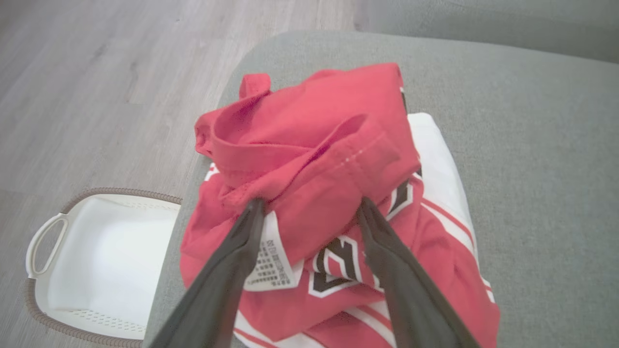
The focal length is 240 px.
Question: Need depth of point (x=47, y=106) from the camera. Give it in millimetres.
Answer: 754

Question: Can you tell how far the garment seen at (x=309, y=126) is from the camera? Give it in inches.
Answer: 4.2

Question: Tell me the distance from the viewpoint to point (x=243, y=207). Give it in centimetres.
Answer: 10.7

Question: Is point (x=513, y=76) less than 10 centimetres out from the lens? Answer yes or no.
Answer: No.

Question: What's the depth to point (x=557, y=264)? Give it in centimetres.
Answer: 16.1

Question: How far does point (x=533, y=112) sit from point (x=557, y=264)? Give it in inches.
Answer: 5.6

